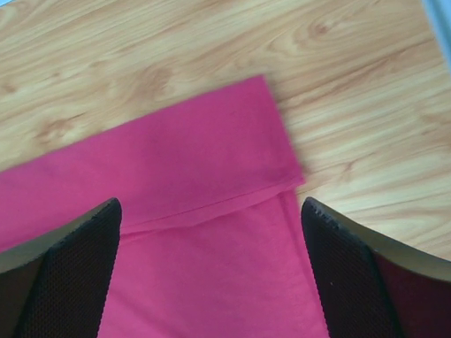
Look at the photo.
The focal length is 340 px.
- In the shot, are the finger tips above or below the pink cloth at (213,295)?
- In the shot, the finger tips are above the pink cloth at (213,295).
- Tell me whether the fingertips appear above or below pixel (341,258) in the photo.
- The fingertips appear above pixel (341,258) in the photo.
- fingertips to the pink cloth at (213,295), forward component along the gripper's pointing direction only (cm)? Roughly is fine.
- About 3 cm along the axis.
